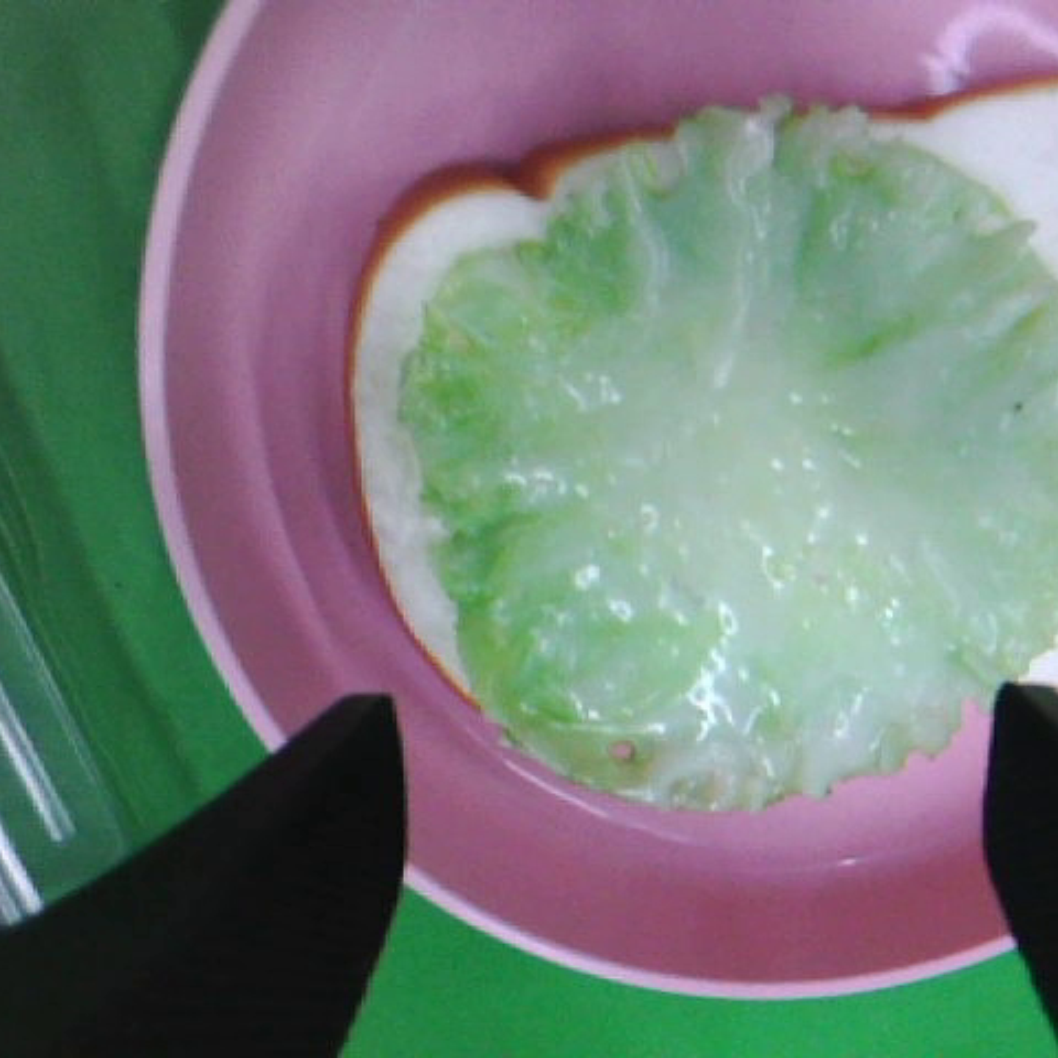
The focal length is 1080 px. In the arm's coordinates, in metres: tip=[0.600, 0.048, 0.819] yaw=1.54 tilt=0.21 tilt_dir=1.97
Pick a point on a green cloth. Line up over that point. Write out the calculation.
Green cloth: pixel (87, 76)
Spot straight below the gripper: (614, 573)
Error right in the picture: about -0.077 m
Error up in the picture: about 0.075 m
Picture right, in the arm's axes = (cos(yaw), sin(yaw)) = (cos(1.54), sin(1.54)) = (0.031, 1.000)
Picture up, in the arm's axes = (-sin(yaw), cos(yaw)) = (-1.000, 0.031)
Move = error right * picture right + error up * picture up = -0.077 * (0.031, 1.000) + 0.075 * (-1.000, 0.031) = (-0.077, -0.075) m
New position = tip + move = (0.600, 0.048) + (-0.077, -0.075) = (0.523, -0.027) m
Distance to move = sqrt((-0.077)^2 + (-0.075)^2) = 0.107 m
Lined up already (within 0.02 m)? 0.107 >= 0.02, so no
